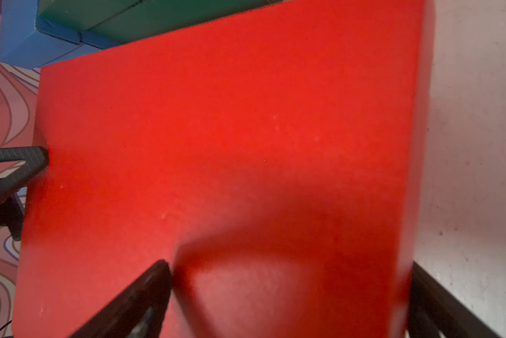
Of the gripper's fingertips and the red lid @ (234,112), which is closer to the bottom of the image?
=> The gripper's fingertips
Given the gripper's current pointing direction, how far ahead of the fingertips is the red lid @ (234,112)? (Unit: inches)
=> 0.9 inches
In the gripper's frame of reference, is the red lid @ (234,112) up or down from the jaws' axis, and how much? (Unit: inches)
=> Up 2.2 inches
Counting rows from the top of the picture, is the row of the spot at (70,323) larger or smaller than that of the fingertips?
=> Larger
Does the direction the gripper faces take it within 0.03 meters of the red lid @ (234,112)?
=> No
